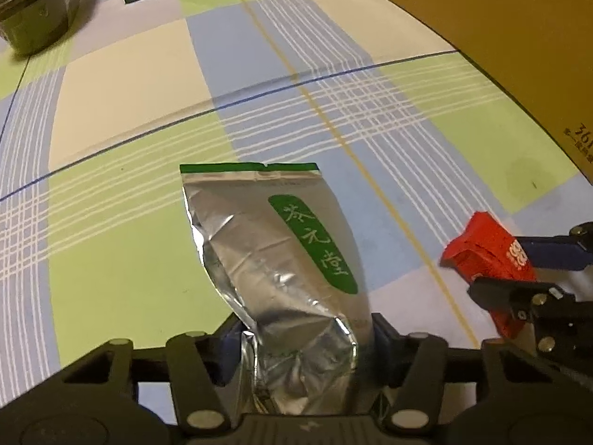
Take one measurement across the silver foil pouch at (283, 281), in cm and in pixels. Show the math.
Real size: about 5.8 cm
Opposite edges: (223, 299), (360, 260)
Size in the image = sqrt((360 - 223)^2 + (299 - 260)^2) = 142 px
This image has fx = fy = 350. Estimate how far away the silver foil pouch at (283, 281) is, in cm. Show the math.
Depth = focal length * real size / size in the image = 350 * 5.8 / 142 = 14.3 cm
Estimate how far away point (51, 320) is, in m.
0.161
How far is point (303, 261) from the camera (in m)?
0.132
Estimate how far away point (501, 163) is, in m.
0.229
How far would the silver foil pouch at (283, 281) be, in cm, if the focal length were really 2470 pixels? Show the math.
Depth = focal length * real size / size in the image = 2470 * 5.8 / 142 = 100.9 cm
